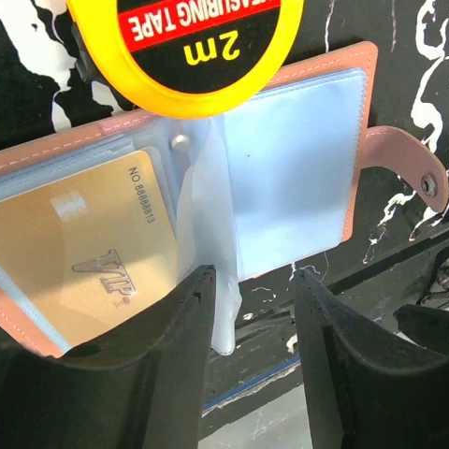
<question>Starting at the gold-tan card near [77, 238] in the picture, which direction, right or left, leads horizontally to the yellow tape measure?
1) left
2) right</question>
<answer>2</answer>
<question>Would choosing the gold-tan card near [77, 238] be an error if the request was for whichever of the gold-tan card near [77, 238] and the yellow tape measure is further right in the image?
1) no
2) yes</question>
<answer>2</answer>
